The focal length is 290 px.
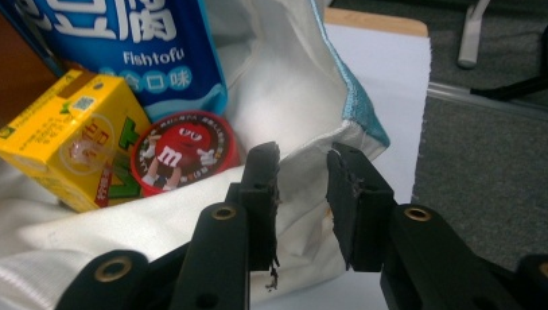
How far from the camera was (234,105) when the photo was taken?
0.212m

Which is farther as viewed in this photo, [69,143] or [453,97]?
[453,97]

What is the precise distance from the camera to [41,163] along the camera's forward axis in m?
0.143

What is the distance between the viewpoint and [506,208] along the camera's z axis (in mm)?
876

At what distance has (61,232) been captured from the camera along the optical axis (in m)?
0.175

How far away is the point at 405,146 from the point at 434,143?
887 mm

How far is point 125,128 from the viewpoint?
182 mm

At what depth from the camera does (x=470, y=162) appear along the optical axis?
0.974 metres

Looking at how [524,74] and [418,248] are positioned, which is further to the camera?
[524,74]

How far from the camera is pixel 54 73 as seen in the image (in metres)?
0.179

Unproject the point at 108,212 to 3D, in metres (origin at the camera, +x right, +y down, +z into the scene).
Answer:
(-0.096, 0.033, 0.169)

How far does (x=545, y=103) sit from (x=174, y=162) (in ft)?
4.727

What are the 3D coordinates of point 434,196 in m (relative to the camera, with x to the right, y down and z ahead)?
(0.502, 0.129, 0.913)

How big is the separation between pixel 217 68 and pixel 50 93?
3.88 inches

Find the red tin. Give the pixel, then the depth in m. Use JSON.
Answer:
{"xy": [181, 155], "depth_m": 0.174}

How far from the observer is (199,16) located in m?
0.169

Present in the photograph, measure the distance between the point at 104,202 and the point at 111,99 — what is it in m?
0.063

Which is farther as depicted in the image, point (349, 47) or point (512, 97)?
point (512, 97)
